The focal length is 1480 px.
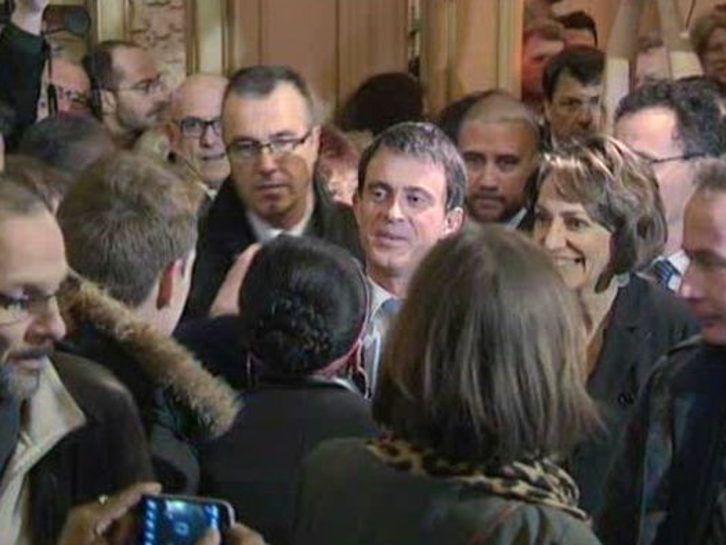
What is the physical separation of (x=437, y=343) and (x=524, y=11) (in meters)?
4.48

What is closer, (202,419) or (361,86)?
(202,419)

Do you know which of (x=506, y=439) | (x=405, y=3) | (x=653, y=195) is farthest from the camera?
(x=405, y=3)

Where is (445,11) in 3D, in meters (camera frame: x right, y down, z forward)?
(0.29, -0.91, 5.19)

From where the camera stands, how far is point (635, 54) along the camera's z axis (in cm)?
471

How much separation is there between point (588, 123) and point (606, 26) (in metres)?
2.83

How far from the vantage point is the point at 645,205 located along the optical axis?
2693mm

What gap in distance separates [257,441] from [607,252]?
900 mm

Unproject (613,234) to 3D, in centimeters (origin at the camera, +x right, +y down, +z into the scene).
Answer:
(45, -7, 269)

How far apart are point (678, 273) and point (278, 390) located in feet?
4.04

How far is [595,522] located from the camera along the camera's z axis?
209cm

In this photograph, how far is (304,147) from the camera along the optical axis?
3191mm

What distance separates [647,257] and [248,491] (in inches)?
39.2

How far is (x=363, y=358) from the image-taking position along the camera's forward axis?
261 cm

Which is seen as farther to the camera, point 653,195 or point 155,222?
point 653,195

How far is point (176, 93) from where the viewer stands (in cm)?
395

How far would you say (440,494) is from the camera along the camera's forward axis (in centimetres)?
162

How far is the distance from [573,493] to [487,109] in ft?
5.88

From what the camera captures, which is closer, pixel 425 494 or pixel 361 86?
pixel 425 494

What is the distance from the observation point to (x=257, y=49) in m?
5.38

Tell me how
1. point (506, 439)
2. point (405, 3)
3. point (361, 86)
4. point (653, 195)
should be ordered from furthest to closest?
point (405, 3) → point (361, 86) → point (653, 195) → point (506, 439)

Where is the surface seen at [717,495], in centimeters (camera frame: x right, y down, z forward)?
(45, 28, 188)

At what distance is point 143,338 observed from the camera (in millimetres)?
2015
